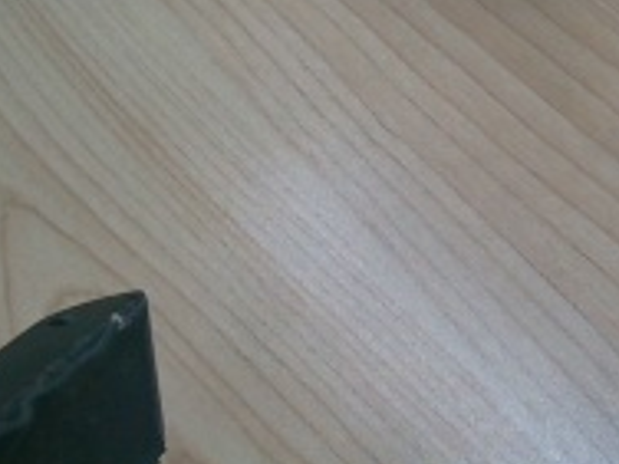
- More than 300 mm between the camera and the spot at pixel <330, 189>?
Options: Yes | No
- No
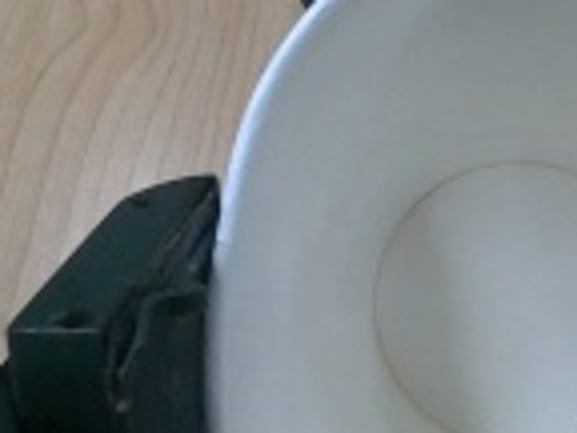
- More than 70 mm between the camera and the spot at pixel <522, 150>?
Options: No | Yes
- Yes
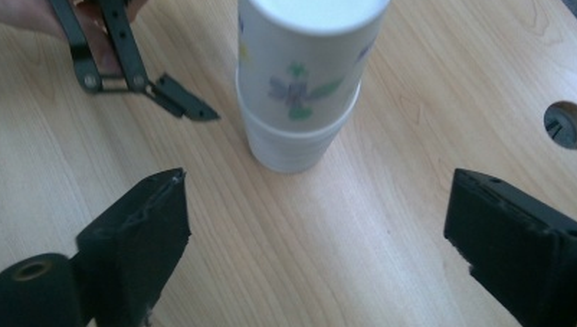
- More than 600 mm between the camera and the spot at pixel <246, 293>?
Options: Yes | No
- No
